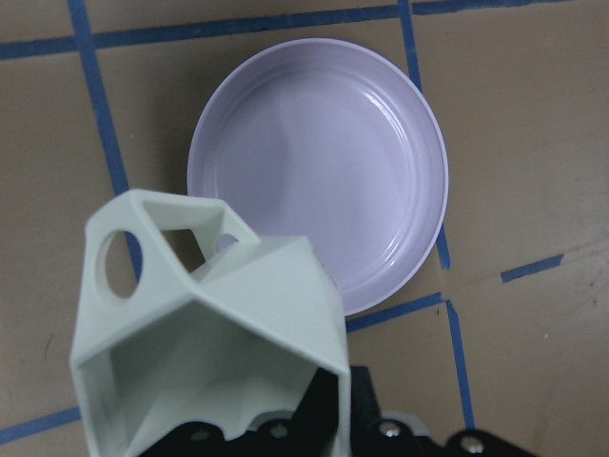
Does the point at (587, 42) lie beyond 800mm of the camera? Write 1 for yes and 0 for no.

0

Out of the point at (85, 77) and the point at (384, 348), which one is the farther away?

point at (384, 348)

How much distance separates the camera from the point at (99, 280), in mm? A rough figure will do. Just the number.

161

